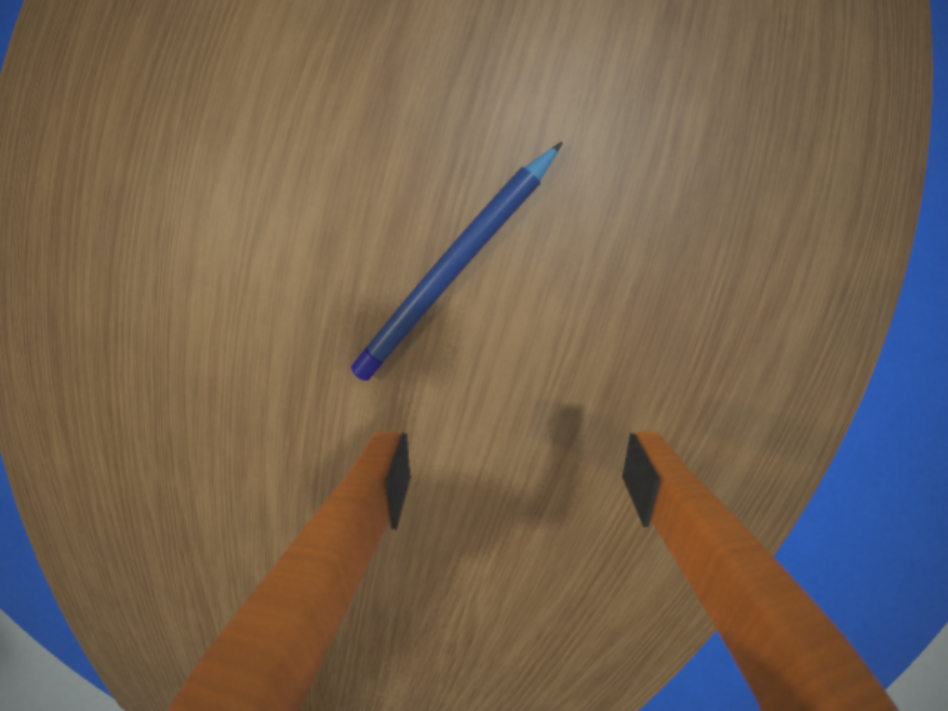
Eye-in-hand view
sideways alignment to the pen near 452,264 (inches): 1.0 to the left
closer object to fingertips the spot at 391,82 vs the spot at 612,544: spot at 612,544
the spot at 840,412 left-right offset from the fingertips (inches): 7.9 to the right
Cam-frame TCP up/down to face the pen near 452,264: up
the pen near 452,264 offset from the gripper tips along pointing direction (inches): 2.3
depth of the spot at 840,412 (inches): 7.7
